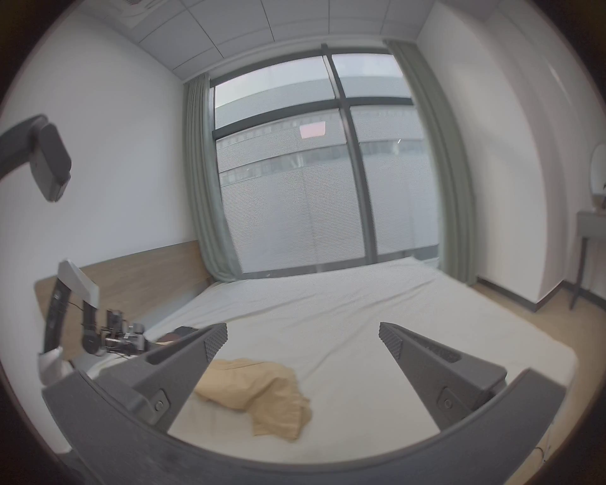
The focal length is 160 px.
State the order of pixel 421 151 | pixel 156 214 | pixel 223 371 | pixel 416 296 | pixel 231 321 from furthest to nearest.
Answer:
pixel 421 151, pixel 156 214, pixel 231 321, pixel 416 296, pixel 223 371

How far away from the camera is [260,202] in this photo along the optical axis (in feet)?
5.060

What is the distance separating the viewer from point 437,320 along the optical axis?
20.04 inches

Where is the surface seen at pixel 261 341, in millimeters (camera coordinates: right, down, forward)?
(-179, 430, 636)

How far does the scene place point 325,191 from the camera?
149.6 cm

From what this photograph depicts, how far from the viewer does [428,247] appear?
52.45 inches

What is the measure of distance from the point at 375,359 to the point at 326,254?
1.166m

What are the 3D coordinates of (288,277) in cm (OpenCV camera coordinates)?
(-12.2, 30.8, 143.7)

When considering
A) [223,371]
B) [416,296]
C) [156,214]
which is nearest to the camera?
[223,371]

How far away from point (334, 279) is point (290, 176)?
1023 mm

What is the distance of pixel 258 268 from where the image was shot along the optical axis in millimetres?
1630

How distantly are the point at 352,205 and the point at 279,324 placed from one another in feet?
3.981

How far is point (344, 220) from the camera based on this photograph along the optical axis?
1519 millimetres

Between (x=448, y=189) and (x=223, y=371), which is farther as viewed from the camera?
(x=448, y=189)

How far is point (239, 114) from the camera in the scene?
1439 millimetres

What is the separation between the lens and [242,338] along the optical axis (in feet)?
2.191

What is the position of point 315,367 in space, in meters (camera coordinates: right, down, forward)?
(0.042, 0.414, 0.462)

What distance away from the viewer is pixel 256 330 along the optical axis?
71.5 cm

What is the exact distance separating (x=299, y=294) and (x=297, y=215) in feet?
2.530

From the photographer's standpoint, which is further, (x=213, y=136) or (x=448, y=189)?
(x=213, y=136)

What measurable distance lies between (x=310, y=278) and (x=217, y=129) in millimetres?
1835

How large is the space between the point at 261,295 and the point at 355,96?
6.615ft

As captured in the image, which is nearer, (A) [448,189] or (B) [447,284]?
(B) [447,284]
